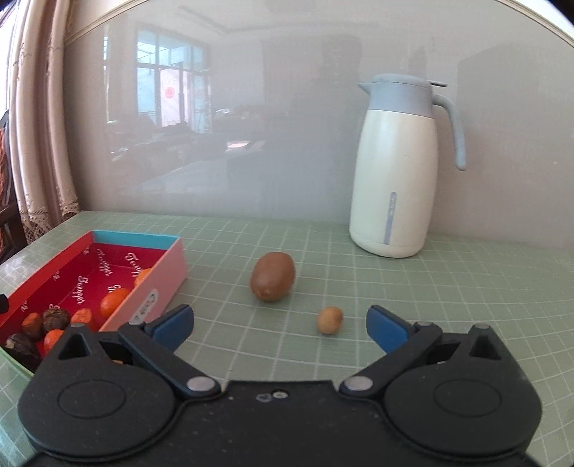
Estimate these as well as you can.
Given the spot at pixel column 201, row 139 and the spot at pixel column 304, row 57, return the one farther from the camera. the spot at pixel column 201, row 139
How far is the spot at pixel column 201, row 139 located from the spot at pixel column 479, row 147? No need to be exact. 0.53m
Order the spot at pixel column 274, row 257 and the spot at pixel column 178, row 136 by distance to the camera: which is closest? the spot at pixel column 274, row 257
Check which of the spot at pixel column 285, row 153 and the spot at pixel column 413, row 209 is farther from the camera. the spot at pixel column 285, row 153
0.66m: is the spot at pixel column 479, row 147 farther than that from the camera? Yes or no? no
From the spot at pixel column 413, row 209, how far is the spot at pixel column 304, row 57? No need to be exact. 0.31m
